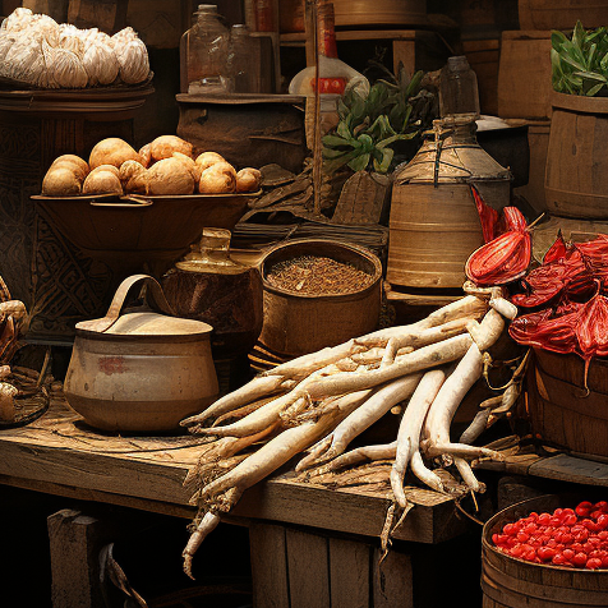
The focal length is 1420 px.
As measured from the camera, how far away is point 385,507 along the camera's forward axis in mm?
2569

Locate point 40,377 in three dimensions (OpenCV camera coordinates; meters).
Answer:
(-0.63, 0.17, 3.40)

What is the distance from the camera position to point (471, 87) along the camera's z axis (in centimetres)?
590

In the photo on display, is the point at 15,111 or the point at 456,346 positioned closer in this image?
the point at 456,346

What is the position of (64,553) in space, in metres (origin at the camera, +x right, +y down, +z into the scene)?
(-0.49, 0.51, 2.96)

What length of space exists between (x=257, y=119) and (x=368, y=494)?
107 inches

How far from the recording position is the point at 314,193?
4.35 m

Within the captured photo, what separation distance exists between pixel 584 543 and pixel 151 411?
0.97m

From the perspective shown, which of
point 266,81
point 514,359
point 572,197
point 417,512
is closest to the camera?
point 417,512

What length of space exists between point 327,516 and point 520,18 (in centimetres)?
342

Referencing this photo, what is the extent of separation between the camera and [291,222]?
15.5 feet

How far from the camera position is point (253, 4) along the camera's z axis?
5828 mm

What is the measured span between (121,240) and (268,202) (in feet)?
5.17

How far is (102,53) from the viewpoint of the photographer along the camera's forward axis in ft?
11.4

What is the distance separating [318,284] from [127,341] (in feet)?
1.83

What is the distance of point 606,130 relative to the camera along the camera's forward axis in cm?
440

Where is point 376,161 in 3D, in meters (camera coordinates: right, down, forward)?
(0.25, -0.49, 4.92)

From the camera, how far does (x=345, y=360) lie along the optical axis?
9.79 ft

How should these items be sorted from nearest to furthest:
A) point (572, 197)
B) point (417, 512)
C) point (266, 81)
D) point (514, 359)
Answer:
point (417, 512) → point (514, 359) → point (572, 197) → point (266, 81)

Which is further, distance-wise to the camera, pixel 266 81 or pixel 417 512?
pixel 266 81

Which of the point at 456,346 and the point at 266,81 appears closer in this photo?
the point at 456,346

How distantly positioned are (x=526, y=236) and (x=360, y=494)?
714mm

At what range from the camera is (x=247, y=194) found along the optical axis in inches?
134
